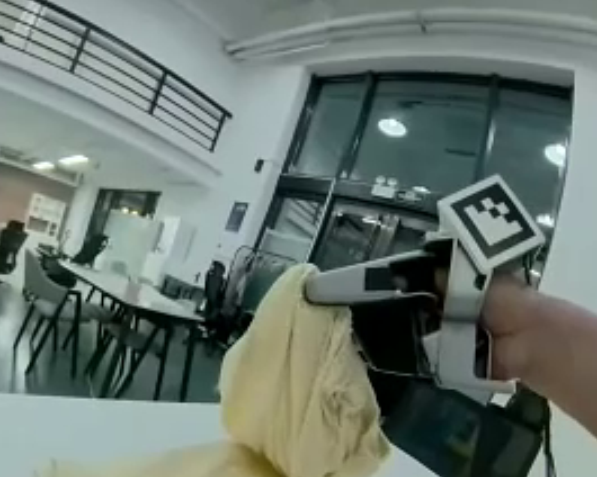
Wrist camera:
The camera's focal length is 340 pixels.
Input: Let me check the distance from the point at [339, 59] to the point at [82, 439].
A: 4.0 feet
B: 8.7 feet
C: 19.1 feet
Output: C
Input: how much behind the point at [271, 392] is the point at [339, 59]
A: 7.3 feet
B: 16.5 feet
C: 11.0 feet
D: 24.7 feet
Output: B
Input: Give me the depth of the point at [330, 181].
A: 16.7 feet
B: 31.9 feet
C: 60.9 feet
D: 8.7 feet
Output: A
Input: Depth estimate for the point at [230, 163], please.
A: 33.2 feet
B: 19.0 feet
Output: B
Input: Find the difference in distance from the camera, the point at [57, 178] versus the point at [82, 439].
A: 17.9 feet
B: 9.9 feet
C: 5.5 feet
D: 32.3 feet
Output: A
Input: Measure the straight-line distance from the point at [230, 163] to the point at [330, 181].
A: 3.9 feet
B: 5.6 feet
C: 8.0 feet
D: 2.7 feet
Output: B
Input: Depth reading at the point at [55, 64]?
A: 12.1 feet
B: 1.3 feet
C: 2.7 feet
D: 5.7 feet
Output: A
Input: Please estimate how far the point at [57, 178] lies from the point at [55, 64].
A: 22.3 feet
B: 14.6 feet
C: 34.2 feet
D: 9.5 feet
Output: D
